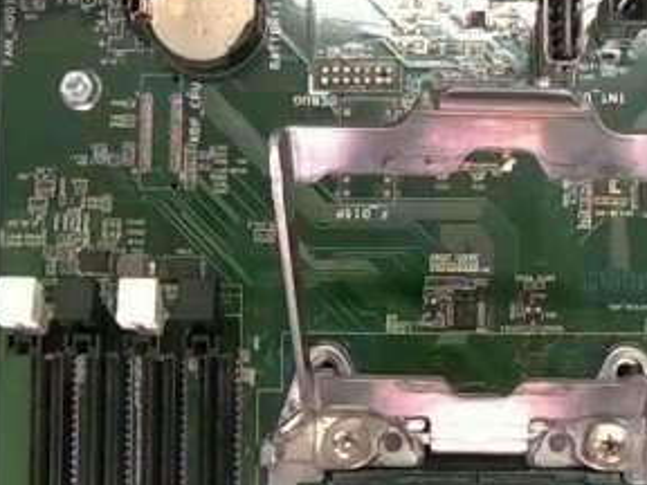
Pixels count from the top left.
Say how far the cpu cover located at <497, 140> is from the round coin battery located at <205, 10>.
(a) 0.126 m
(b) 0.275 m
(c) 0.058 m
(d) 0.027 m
(c) 0.058 m
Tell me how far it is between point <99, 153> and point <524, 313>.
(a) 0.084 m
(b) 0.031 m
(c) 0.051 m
(a) 0.084 m
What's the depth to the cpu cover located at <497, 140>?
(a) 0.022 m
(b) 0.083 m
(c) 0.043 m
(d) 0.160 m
(d) 0.160 m
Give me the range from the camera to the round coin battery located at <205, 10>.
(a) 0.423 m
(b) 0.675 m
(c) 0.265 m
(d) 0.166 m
(d) 0.166 m
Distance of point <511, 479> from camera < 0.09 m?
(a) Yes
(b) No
(b) No
